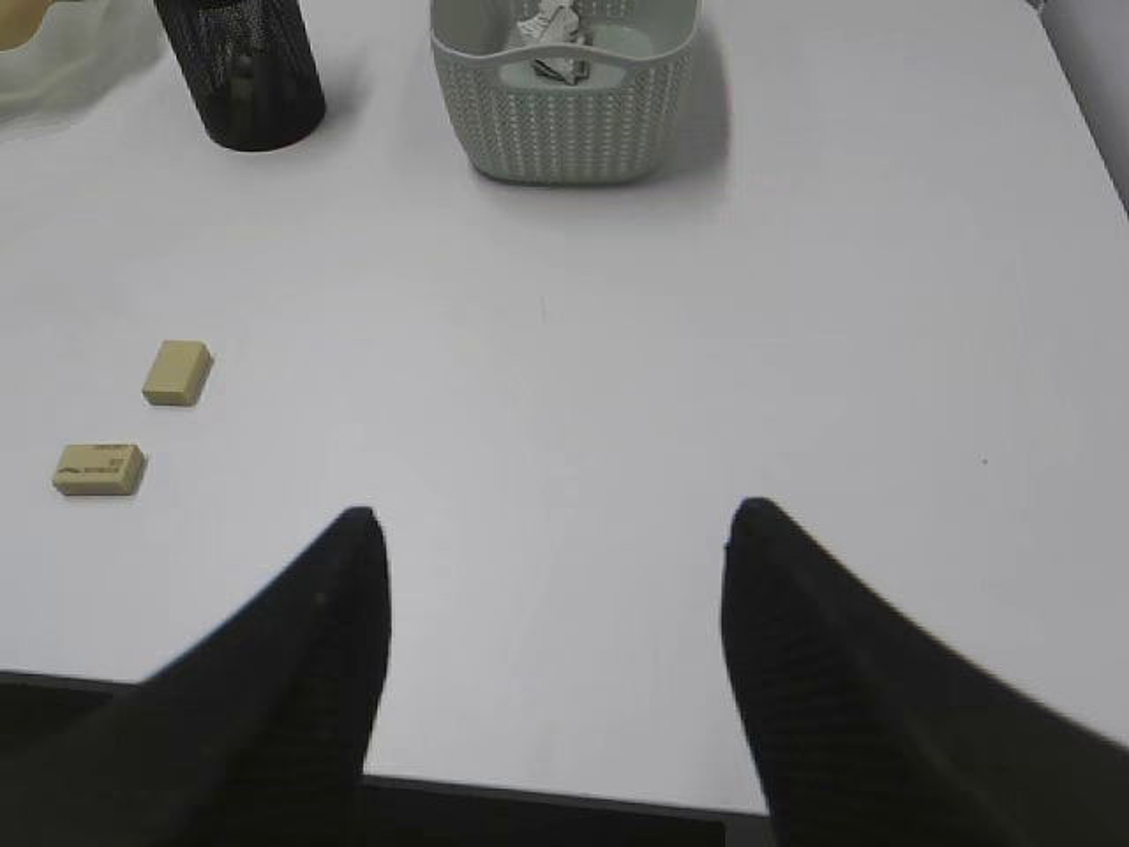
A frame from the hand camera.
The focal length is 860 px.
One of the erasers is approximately 2.2 cm in width.
